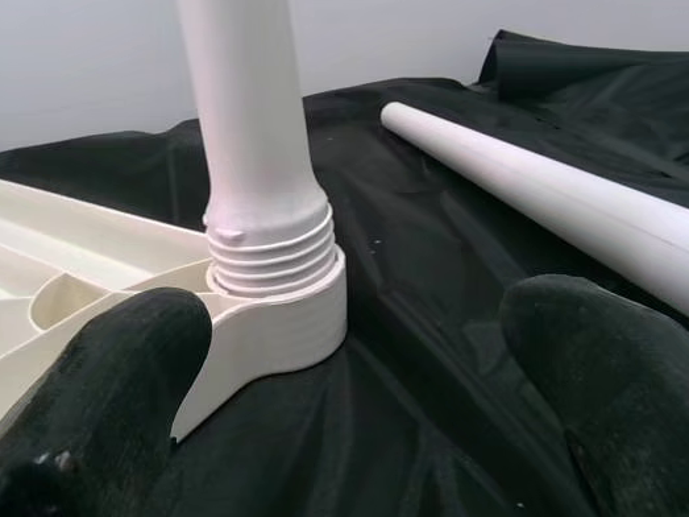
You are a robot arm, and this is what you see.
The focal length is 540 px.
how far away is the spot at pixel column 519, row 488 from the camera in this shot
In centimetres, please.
Depth: 13.5cm.
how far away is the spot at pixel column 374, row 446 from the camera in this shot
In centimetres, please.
Depth: 15.6cm.
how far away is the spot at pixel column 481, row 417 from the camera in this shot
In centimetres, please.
Depth: 15.3cm.
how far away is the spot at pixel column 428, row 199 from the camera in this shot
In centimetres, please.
Depth: 29.2cm.
